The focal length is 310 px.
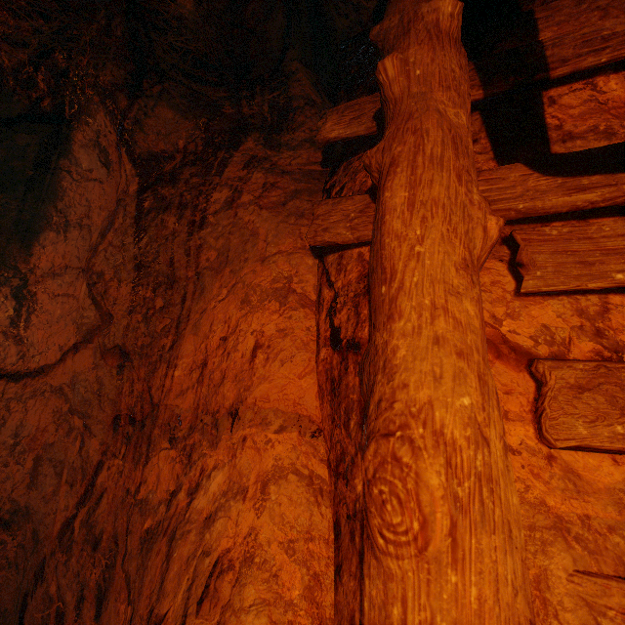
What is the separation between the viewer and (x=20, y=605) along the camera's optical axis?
2.02 meters

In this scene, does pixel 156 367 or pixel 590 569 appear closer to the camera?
pixel 590 569

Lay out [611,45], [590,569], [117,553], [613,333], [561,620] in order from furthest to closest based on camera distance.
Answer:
[117,553] > [611,45] > [613,333] > [590,569] > [561,620]

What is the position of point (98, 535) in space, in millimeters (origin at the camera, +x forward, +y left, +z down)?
(1876, 1287, 1340)

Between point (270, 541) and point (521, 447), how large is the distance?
0.89 metres

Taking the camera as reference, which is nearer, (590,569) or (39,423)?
(590,569)

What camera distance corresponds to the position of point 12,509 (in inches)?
95.5

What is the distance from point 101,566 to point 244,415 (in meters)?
1.31

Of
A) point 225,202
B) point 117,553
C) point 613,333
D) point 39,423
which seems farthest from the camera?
point 39,423

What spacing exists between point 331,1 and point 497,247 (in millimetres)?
2681

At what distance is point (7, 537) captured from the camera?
2381 millimetres

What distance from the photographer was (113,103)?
257 cm

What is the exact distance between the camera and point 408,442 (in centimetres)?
63

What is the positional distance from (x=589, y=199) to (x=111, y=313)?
9.51ft

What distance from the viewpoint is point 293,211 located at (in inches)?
80.5

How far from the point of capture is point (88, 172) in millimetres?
3037

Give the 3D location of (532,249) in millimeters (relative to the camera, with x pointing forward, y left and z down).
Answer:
(1100, -775, -222)

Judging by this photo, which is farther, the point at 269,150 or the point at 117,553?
the point at 269,150

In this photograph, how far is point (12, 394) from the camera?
2.67m

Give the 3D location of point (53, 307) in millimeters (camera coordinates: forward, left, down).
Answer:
(2855, 2369, -49)

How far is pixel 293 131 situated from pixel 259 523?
273 centimetres

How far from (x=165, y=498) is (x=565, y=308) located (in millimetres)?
1963

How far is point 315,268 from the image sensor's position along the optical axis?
178 cm
